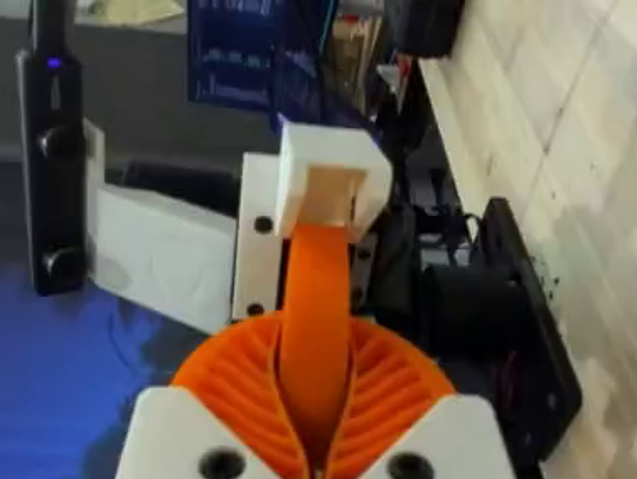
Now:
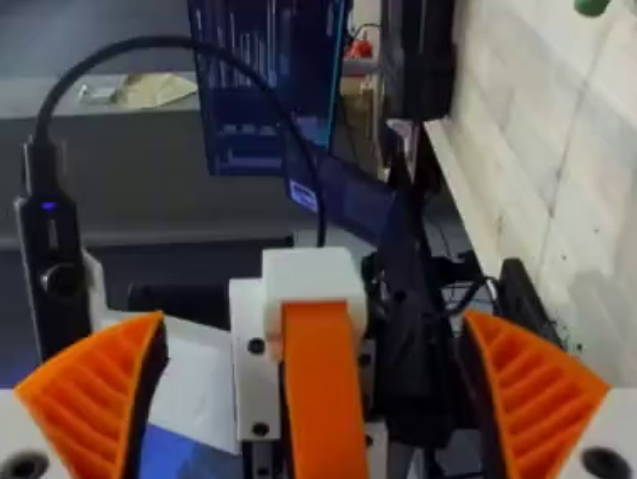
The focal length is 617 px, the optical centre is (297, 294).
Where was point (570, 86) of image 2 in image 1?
[587, 21]
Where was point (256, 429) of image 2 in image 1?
[252, 309]
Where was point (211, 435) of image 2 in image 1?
[200, 316]
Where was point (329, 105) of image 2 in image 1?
[320, 41]
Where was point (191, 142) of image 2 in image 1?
[171, 68]
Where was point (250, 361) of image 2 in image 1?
[254, 240]
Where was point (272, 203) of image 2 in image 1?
[248, 139]
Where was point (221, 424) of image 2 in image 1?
[213, 305]
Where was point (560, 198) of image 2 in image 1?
[558, 135]
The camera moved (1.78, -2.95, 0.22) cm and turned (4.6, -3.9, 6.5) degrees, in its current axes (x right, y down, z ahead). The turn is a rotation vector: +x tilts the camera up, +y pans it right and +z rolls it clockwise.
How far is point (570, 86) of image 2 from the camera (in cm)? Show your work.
In image 1: (587, 21)
Lens distortion: small
With the camera's turn undone = (587, 21) rotated by (-4.6, 3.9, -6.5) degrees = (598, 38)
Parallax in y = 38 - 86 = -48 px
Pixels from centre = 38 - 294 = -256 px
Depth = (focal length · move down - pixels from centre · move ahead) / parallax = (617 · (-2.95) - (-256) · 0.22) / (-48) = (-1820.15 - (-56.32)) / (-48) = -1763.83 / (-48) = 36.7 cm
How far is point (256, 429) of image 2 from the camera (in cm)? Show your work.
In image 1: (252, 309)
Lens distortion: small
With the camera's turn undone = (252, 309) rotated by (-4.6, 3.9, -6.5) degrees = (299, 361)
Parallax in y = 361 - 429 = -68 px
Pixels from centre = 361 - 294 = 67 px
Depth = (focal length · move down - pixels from centre · move ahead) / parallax = (617 · (-2.95) - 67 · 0.22) / (-68) = (-1820.15 - 14.74) / (-68) = -1834.89 / (-68) = 27.0 cm
